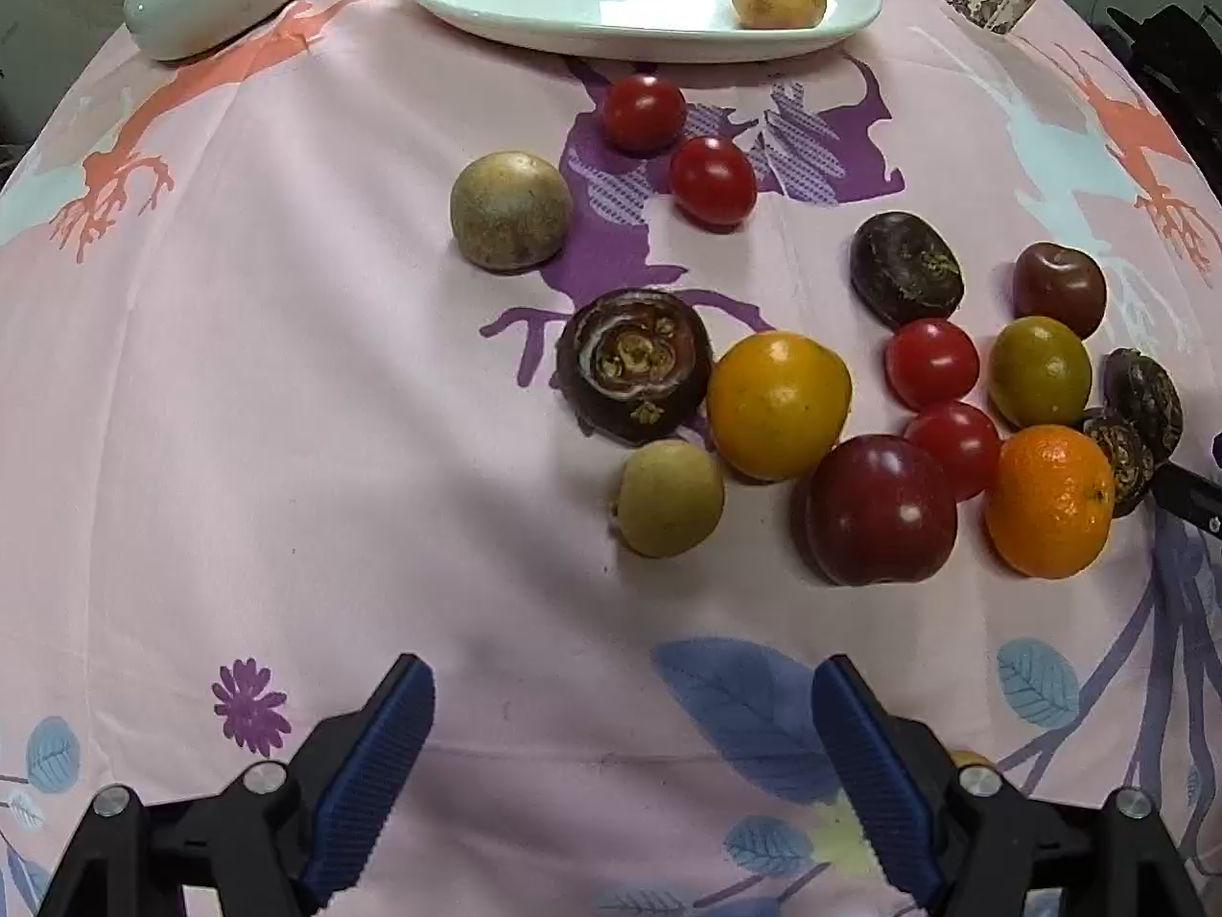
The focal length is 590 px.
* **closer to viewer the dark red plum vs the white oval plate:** the dark red plum
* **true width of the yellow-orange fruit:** 3.6 cm
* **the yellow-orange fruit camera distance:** 13.7 cm
